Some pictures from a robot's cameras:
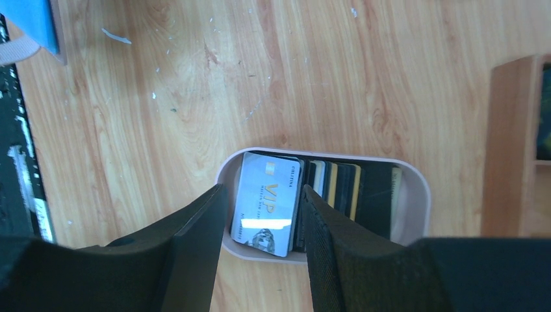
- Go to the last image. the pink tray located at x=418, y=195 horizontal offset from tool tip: 138 millimetres to the right
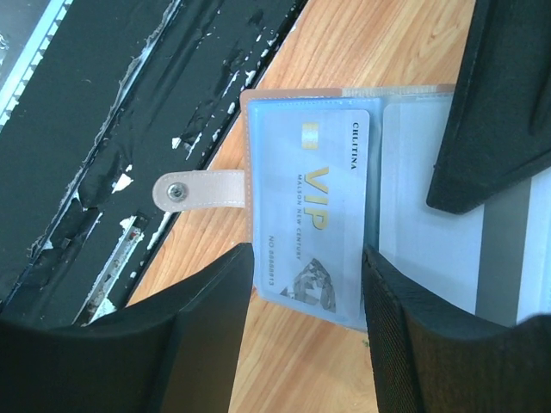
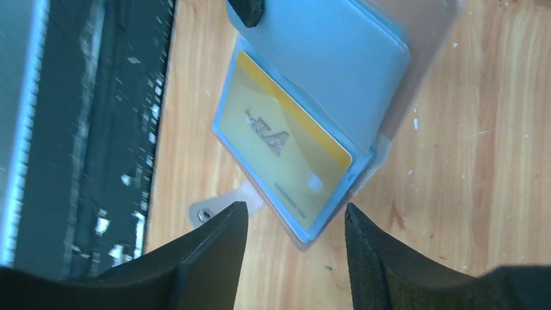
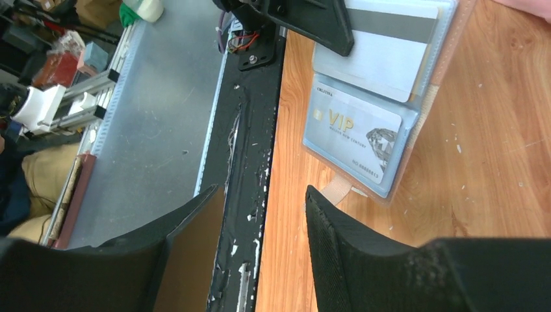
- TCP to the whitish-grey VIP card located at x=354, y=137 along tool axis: 67 millimetres
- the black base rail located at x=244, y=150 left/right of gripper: Left
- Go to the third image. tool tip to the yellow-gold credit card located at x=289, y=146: 30 millimetres
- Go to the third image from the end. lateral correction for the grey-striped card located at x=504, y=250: 66 millimetres to the right
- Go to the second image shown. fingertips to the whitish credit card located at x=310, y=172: 34 millimetres
